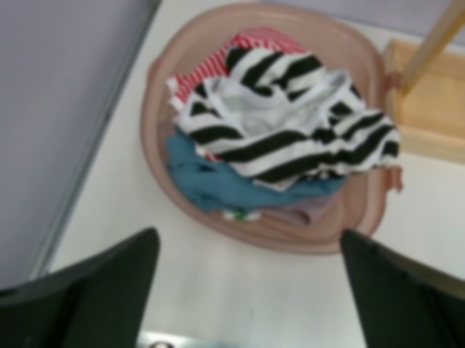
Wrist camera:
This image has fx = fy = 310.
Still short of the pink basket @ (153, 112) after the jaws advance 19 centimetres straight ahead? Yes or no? Yes.
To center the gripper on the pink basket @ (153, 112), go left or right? left
